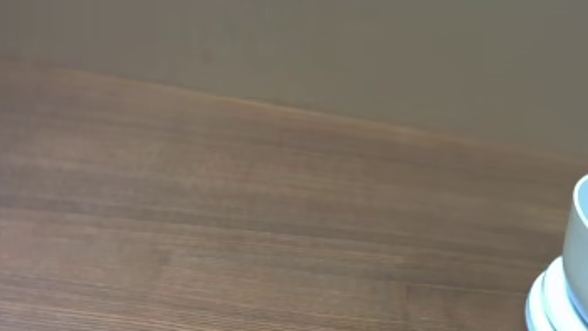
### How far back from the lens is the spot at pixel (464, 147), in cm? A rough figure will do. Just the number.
59

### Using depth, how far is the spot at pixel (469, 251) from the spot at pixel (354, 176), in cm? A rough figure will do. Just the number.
13

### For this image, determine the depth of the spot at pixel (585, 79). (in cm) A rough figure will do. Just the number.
57

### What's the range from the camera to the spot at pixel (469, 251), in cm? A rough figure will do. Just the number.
42

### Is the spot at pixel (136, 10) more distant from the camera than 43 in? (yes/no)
No.

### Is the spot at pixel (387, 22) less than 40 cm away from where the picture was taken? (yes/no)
No.

